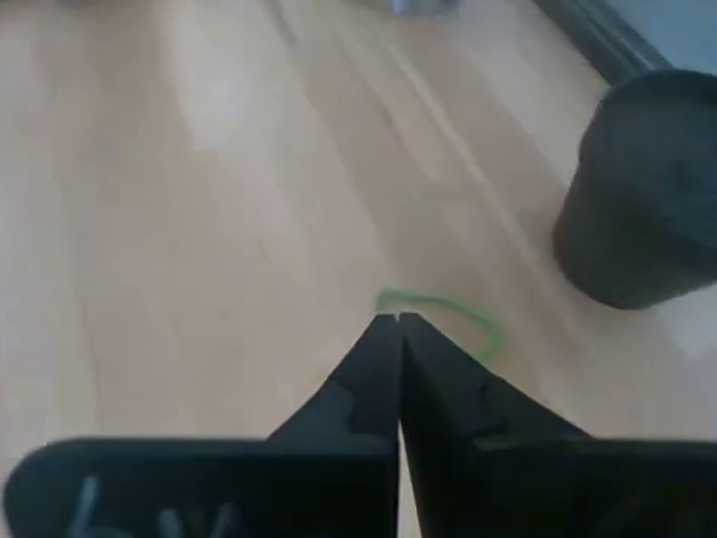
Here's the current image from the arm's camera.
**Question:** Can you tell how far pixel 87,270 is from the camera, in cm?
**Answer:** 30.6

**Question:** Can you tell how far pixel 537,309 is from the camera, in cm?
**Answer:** 31.4

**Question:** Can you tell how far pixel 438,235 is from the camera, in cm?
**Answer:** 33.7

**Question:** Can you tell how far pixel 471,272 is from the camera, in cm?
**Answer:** 32.4

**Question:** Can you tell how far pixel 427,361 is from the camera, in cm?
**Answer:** 8.2

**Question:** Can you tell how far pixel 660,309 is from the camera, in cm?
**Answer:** 31.9

